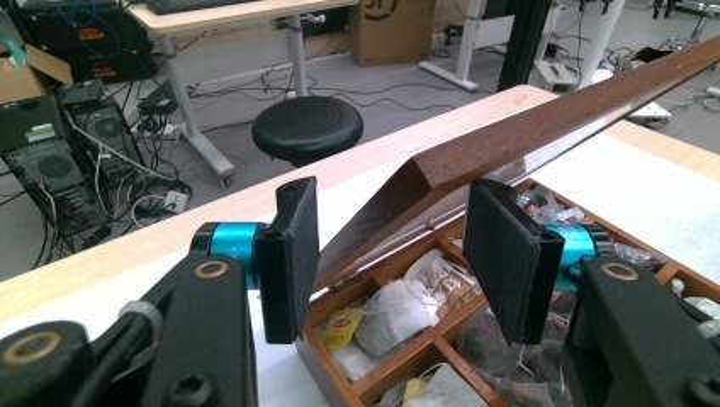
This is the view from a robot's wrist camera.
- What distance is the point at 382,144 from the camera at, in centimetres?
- 52 cm.
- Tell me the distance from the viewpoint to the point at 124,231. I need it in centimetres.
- 131 cm.
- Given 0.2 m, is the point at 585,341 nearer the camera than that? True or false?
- True.
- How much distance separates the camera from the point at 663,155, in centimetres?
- 50 cm.
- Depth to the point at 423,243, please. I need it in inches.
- 11 in.
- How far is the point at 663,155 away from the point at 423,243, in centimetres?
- 43 cm.
